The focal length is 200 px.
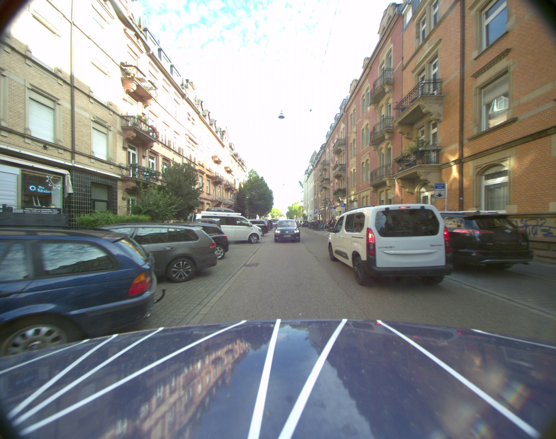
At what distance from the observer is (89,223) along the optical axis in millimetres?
9755

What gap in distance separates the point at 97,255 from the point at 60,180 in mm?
12580

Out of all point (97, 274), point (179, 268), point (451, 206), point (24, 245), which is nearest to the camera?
point (97, 274)

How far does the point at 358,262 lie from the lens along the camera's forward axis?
482 centimetres

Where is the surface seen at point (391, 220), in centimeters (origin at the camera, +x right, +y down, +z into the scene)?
(233, -2, 403)

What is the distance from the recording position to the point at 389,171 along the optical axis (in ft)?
48.9

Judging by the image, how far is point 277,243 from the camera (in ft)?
46.3

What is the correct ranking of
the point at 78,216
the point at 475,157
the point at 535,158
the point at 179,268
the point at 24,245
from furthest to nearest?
the point at 78,216, the point at 475,157, the point at 535,158, the point at 179,268, the point at 24,245

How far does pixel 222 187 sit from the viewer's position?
37.1 meters

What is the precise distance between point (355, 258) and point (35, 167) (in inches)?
566

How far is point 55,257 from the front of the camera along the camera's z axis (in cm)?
210

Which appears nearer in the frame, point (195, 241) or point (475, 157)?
point (195, 241)

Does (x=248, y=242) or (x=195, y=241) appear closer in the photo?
(x=195, y=241)

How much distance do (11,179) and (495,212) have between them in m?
20.7

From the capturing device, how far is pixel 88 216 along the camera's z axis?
10197 millimetres

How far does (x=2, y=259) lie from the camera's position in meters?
1.90

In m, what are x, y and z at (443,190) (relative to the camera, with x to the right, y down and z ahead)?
(7.90, -1.52, 9.40)

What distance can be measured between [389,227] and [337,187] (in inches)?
1135

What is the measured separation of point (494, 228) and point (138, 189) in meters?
17.3

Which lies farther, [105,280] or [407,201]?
[407,201]

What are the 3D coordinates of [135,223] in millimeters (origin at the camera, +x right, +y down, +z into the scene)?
(-7929, 88, 10808)

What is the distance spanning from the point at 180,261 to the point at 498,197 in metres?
12.1

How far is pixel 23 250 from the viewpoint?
6.62 ft
